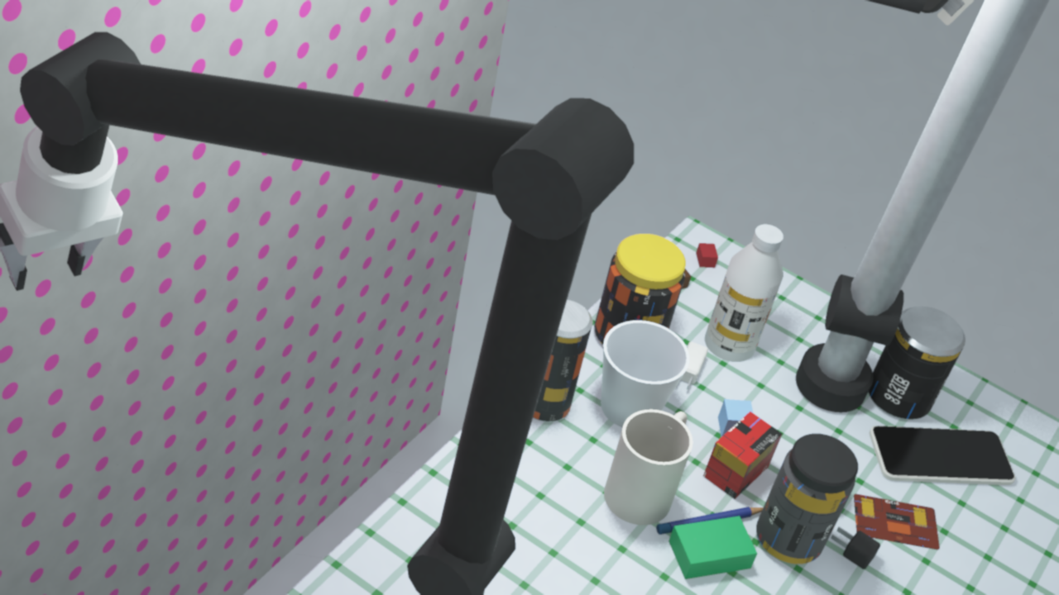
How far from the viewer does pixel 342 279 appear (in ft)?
5.799

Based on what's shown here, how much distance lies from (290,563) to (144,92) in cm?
120.5

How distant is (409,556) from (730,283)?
1.514 ft

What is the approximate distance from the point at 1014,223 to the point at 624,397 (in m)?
1.740

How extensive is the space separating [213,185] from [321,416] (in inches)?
22.26

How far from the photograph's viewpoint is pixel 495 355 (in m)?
0.921

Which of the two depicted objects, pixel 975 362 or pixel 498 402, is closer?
pixel 498 402

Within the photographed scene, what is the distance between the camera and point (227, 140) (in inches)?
37.11

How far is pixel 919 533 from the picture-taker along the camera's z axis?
1442 mm

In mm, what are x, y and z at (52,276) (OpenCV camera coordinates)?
(-431, -19, 1282)

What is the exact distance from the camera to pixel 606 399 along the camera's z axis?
1.476 meters

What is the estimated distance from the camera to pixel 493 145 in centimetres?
83.0

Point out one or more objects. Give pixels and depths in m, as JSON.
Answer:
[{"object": "jar", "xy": [807, 498], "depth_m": 1.318}, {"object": "bottle", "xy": [746, 297], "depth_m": 1.515}]

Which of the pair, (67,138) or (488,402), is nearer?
(488,402)

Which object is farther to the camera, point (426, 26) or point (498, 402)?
point (426, 26)

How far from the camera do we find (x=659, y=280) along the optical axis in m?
1.479

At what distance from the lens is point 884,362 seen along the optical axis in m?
1.536

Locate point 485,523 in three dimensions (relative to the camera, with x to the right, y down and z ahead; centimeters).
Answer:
(-3.2, 16.6, 104.1)
